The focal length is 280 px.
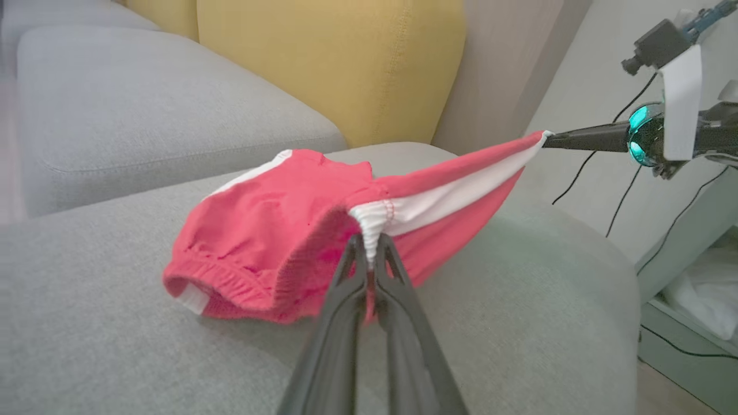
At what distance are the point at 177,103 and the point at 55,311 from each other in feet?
1.531

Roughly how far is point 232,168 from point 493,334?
0.469 meters

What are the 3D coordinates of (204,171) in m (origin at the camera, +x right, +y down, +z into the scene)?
(-0.271, -0.081, 0.460)

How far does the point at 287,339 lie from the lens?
0.188 m

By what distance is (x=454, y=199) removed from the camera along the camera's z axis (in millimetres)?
137

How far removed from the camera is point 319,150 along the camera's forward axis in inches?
24.56

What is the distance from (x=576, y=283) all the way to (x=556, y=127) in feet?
2.488

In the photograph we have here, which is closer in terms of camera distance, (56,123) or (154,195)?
(154,195)

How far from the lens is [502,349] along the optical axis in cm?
23.6

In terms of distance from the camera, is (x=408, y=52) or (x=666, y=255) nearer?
(x=408, y=52)

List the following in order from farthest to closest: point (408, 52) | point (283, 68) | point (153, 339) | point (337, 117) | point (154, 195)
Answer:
point (283, 68) → point (337, 117) → point (408, 52) → point (154, 195) → point (153, 339)

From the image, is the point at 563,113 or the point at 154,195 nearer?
the point at 154,195

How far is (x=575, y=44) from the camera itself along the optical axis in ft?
2.636

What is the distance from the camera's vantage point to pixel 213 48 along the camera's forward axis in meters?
1.121

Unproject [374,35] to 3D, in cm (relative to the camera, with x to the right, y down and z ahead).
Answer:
(1.1, -40.6, 60.9)

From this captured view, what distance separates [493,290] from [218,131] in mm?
499

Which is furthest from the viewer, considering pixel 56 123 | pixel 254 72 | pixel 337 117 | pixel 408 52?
pixel 254 72

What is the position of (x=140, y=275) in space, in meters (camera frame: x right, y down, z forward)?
(-0.168, 0.040, 0.202)

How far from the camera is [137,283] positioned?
0.196 m

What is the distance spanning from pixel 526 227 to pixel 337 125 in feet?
1.734

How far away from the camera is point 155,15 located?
54.42 inches

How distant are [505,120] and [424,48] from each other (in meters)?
0.316

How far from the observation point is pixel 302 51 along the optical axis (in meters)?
0.764
